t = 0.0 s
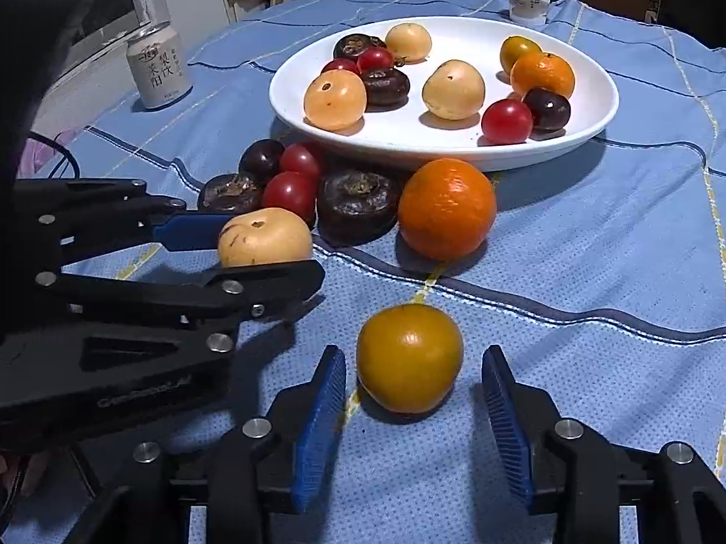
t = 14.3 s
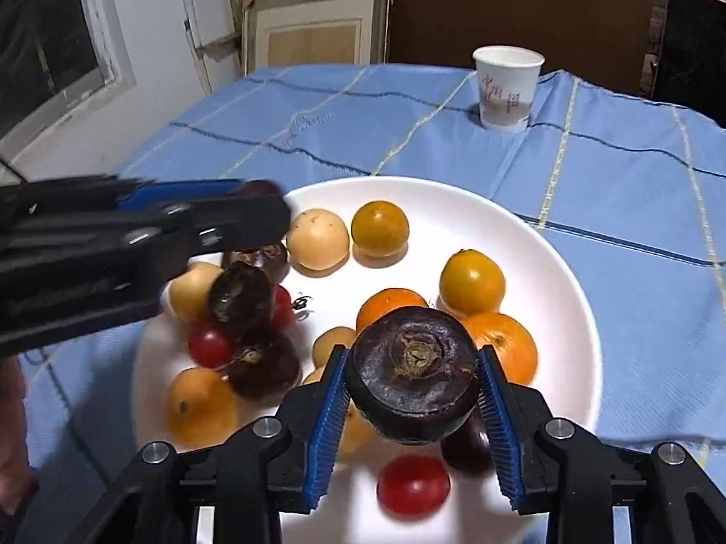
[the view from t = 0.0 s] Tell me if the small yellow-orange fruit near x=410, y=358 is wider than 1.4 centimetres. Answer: Yes.
